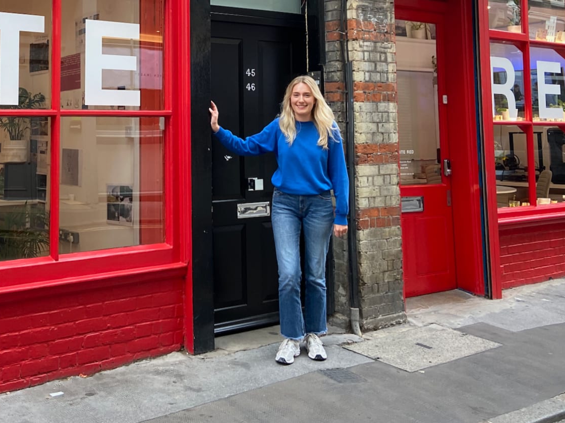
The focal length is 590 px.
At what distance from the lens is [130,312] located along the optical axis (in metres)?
4.15

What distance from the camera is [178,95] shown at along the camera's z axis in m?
4.33

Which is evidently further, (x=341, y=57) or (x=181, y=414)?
(x=341, y=57)

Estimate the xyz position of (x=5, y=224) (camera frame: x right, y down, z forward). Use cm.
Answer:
(-183, 8, 388)

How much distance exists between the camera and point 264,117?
199 inches

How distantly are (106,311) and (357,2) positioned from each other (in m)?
3.22

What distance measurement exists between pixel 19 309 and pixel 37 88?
4.75 feet

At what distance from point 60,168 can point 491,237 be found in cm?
414

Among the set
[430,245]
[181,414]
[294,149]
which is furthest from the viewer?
[430,245]

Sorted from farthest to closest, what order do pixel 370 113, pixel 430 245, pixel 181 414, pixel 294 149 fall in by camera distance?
pixel 430 245, pixel 370 113, pixel 294 149, pixel 181 414

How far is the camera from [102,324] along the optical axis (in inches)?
159

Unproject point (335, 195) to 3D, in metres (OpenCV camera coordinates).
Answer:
(0.39, -0.12, 4.41)

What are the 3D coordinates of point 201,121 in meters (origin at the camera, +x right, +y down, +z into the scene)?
(-0.60, -0.67, 4.34)

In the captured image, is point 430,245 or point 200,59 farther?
point 430,245

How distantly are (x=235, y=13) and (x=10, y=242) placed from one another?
250cm

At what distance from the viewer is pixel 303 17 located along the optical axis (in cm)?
515

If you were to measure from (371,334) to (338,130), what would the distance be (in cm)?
176

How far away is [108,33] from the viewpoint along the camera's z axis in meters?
4.17

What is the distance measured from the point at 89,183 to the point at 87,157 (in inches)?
7.4

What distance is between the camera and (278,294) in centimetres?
479

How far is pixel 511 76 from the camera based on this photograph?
21.6ft

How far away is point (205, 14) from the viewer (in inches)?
171

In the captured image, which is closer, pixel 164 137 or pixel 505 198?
pixel 164 137
